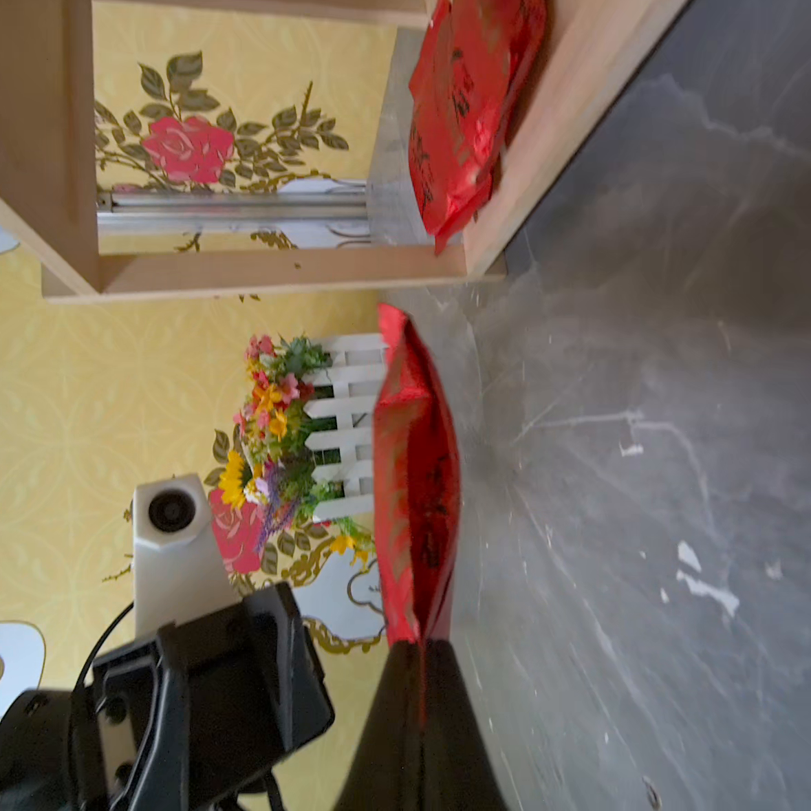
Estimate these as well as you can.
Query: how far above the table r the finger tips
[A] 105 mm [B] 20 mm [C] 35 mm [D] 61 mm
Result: A
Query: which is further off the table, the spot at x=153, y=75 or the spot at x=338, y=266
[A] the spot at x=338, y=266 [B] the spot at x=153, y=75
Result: B
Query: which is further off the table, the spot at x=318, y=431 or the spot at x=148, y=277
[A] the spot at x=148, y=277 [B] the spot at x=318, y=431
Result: A
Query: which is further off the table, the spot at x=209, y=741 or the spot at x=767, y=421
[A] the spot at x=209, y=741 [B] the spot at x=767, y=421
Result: A
